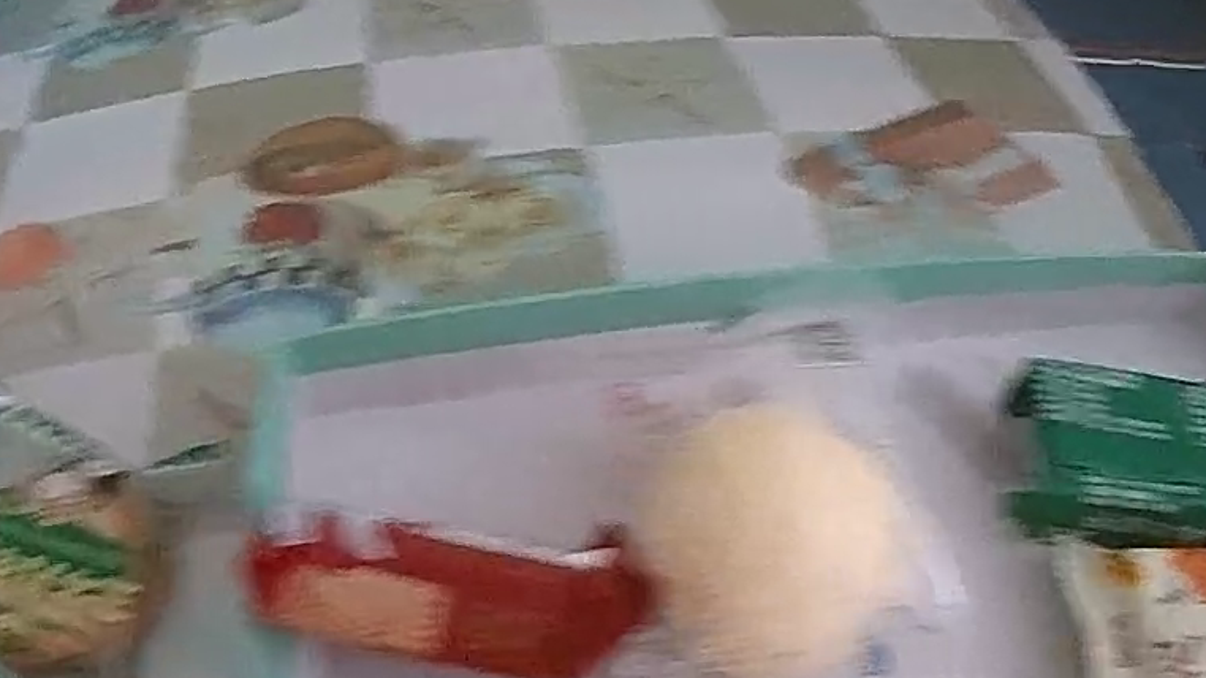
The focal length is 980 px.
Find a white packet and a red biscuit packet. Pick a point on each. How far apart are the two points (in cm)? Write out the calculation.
White packet: at (1190, 667), depth ≈ 18.0 cm
Red biscuit packet: at (453, 594), depth ≈ 17.6 cm
Offset in the image plane ≈ 17.1 cm
Depth offset = 18.0 - 17.6 = 0.4 cm
Straight-line distance = √(offset in the image plane² + depth offset²) = √(17.1² + 0.4²) = 17.1 cm
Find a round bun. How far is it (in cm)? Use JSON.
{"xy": [769, 547], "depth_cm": 18.1}
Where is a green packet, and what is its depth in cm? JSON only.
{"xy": [1127, 453], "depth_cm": 20.2}
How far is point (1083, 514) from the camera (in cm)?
20.1
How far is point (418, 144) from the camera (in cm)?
30.0
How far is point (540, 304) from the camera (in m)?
0.23
